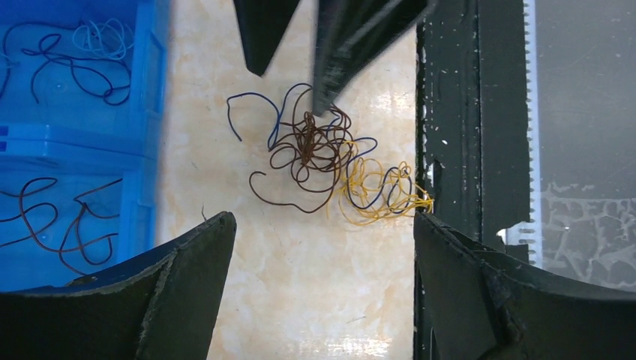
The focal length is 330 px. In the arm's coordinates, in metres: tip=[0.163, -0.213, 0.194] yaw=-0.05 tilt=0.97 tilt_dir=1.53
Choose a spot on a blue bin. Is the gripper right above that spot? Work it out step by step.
Blue bin: pixel (52, 112)
Spot straight below the gripper: (326, 217)
Error right in the image ~ -0.278 m
Error up in the image ~ 0.103 m
Image right, in the arm's axes = (cos(yaw), sin(yaw)) = (cos(-0.05), sin(-0.05)) = (0.999, -0.050)
Image up, in the arm's axes = (-sin(yaw), cos(yaw)) = (0.050, 0.999)
Move = error right * image right + error up * image up = -0.278 * (0.999, -0.050) + 0.103 * (0.050, 0.999) = (-0.273, 0.117) m
New position = tip + move = (0.163, -0.213) + (-0.273, 0.117) = (-0.110, -0.096) m
Length of the move = sqrt((-0.273)**2 + 0.117**2) = 0.297 m
Lined up (within 0.02 m)? 0.297 >= 0.02, so no
